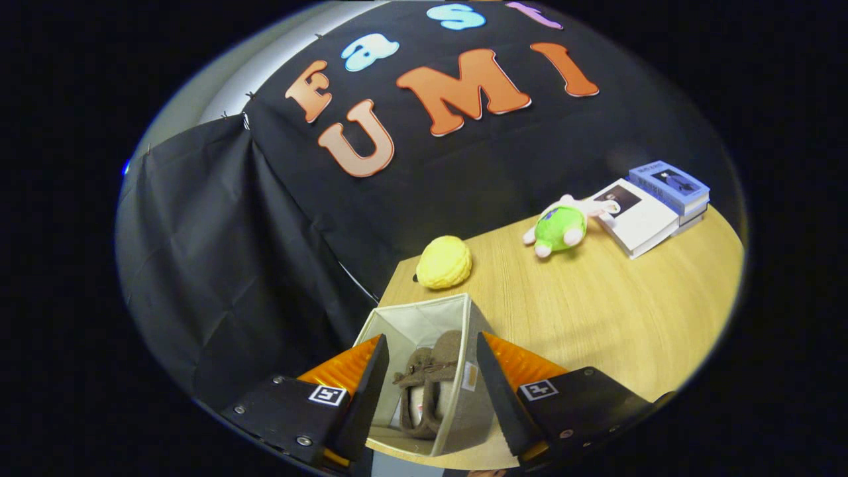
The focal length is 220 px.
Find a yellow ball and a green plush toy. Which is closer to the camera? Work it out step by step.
Yellow ball: pixel (444, 262), depth ≈ 52.9 cm
Green plush toy: pixel (562, 228), depth ≈ 39.4 cm
Compare the depths: 39.4 < 52.9
Answer: green plush toy
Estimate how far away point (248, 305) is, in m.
0.546
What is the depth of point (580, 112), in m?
0.438
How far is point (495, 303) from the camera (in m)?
0.450
